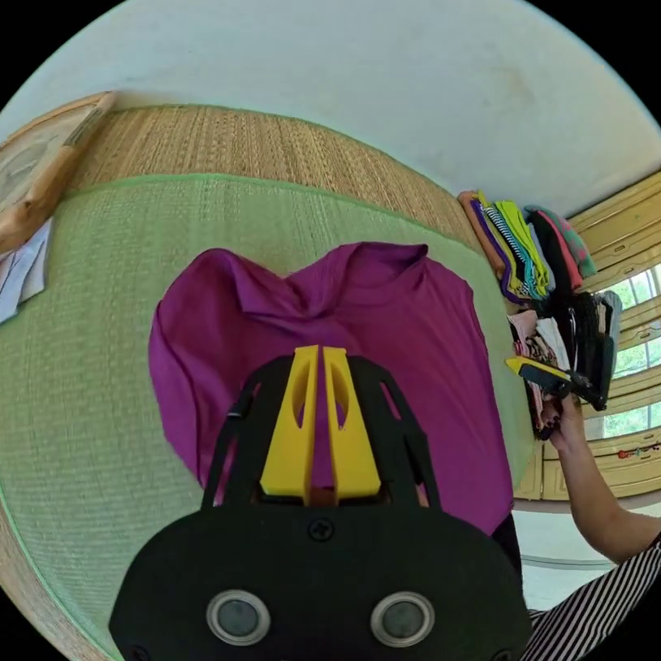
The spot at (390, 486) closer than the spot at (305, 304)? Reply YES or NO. YES
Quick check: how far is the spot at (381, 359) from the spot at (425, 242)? About 35.9 cm
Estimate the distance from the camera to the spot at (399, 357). About 34.7 cm
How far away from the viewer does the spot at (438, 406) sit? About 36.4 cm
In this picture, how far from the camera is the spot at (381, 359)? About 33.0 cm
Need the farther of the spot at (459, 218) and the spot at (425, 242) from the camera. The spot at (459, 218)
